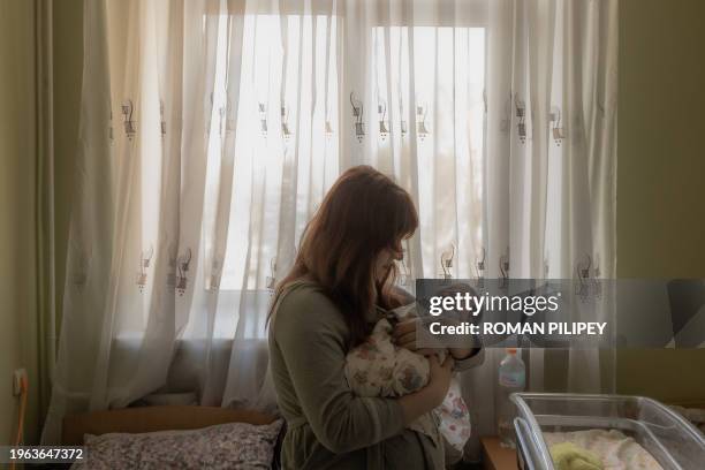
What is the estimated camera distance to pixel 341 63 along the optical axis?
2195mm

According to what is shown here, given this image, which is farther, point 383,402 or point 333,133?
point 333,133

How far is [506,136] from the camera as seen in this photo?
2.19m

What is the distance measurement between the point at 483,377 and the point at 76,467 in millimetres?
1454

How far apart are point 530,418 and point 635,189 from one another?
1.22 meters

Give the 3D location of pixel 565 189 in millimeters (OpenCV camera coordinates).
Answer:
(792, -170, 2205)

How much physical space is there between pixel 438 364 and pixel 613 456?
1.92 ft

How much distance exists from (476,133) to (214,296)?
1.15 metres

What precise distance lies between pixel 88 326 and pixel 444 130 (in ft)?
4.96

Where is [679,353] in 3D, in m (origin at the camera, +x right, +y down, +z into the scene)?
(1.28, 0.46, 2.32)

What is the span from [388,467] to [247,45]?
1.63m

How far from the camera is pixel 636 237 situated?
7.57ft

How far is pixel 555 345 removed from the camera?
223cm

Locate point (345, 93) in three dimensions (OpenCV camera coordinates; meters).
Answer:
(-0.03, -0.52, 2.18)

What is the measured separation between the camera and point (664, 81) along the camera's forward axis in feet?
7.54

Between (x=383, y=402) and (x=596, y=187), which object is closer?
(x=383, y=402)

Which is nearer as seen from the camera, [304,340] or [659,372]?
[304,340]

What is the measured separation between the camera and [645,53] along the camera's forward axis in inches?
90.4

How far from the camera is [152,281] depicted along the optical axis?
2213 mm

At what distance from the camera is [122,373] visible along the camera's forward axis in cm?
221

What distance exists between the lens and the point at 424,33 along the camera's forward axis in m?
2.22
